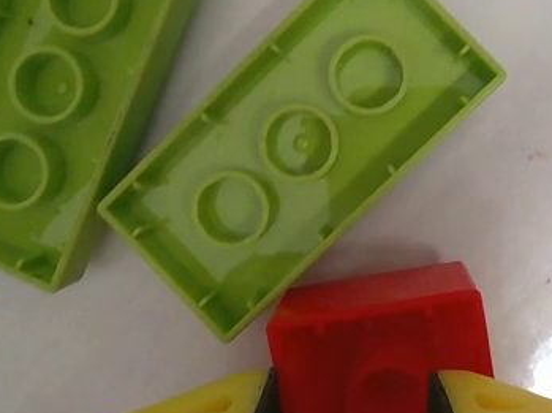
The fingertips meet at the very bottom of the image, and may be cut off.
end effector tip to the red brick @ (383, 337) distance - 0.01 m
